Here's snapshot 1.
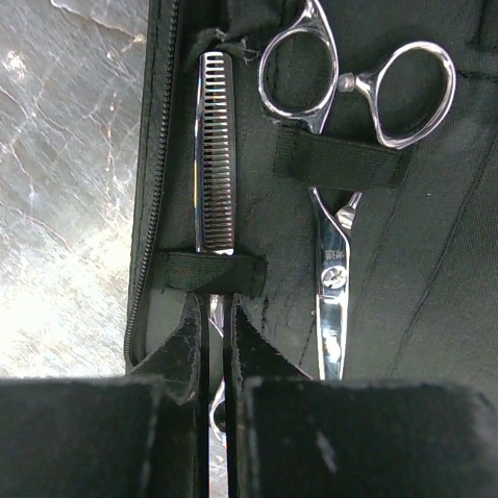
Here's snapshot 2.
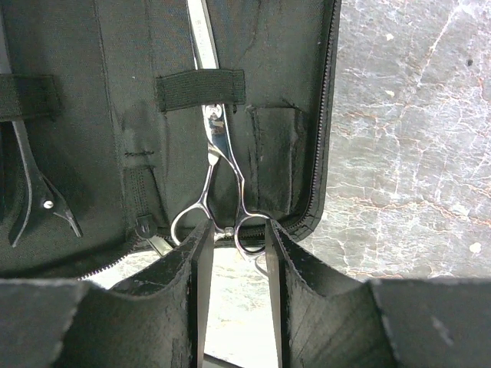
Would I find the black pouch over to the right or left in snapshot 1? right
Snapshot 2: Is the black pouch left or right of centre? left
